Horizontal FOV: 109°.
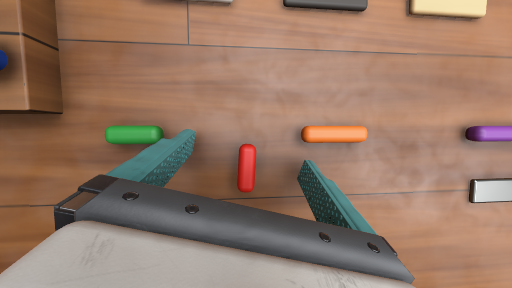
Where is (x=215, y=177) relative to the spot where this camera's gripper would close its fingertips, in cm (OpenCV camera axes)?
(-3.6, 2.3, 1.1)

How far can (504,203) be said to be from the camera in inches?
9.14

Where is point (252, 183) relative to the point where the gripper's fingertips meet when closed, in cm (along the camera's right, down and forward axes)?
(0.3, 2.7, -0.2)

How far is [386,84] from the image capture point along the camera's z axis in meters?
0.206

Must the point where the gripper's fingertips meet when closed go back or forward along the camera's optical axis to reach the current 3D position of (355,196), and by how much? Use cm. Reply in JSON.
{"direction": "forward", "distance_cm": 2.7}

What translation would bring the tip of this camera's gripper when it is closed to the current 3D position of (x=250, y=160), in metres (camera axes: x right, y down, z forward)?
(0.002, 0.004, -0.005)

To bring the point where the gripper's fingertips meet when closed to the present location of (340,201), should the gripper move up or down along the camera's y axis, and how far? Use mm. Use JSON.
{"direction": "down", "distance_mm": 26}

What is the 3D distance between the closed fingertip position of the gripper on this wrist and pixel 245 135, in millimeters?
24

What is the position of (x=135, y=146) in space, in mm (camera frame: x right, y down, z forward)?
(-122, 3, 186)

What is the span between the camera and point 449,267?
9.11 inches

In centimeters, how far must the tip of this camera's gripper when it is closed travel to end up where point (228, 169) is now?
2.9

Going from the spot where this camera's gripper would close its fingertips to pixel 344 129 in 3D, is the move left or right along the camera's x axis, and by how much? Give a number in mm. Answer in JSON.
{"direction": "right", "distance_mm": 98}

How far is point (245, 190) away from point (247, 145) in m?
0.045

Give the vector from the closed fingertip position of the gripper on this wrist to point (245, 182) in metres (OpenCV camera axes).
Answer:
(-0.003, 0.026, -0.004)

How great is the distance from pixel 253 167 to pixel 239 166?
0.014 meters

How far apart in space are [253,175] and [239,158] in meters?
0.022

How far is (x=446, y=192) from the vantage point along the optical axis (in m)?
0.223

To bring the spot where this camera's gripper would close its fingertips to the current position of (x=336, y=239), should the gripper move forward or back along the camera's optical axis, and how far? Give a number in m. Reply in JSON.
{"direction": "back", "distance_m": 0.115}

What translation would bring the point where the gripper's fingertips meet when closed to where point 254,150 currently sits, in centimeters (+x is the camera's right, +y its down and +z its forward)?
(0.6, -0.6, -0.3)

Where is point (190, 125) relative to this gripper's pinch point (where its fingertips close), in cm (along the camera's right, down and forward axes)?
(-6.1, -3.1, 0.5)
